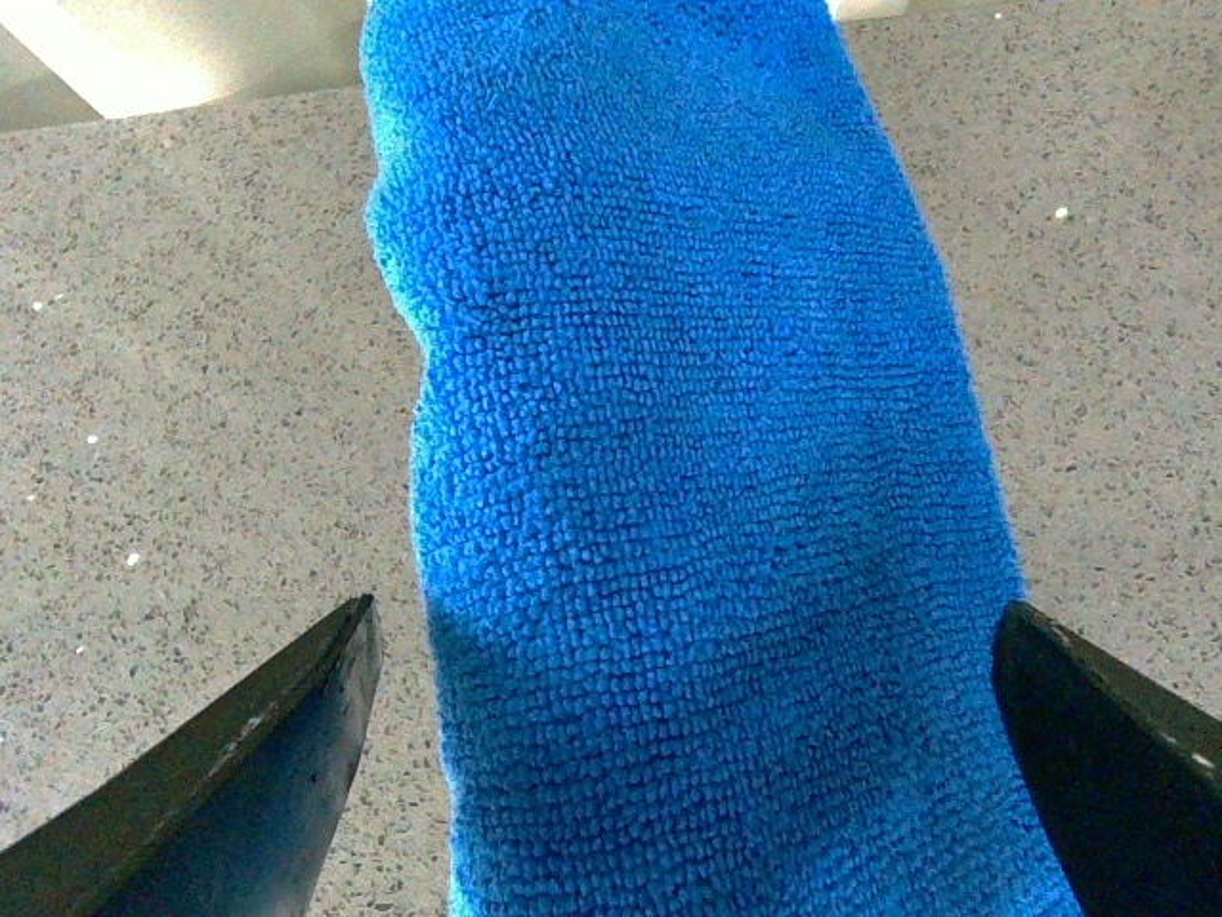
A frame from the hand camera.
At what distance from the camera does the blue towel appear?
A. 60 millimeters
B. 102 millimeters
B.
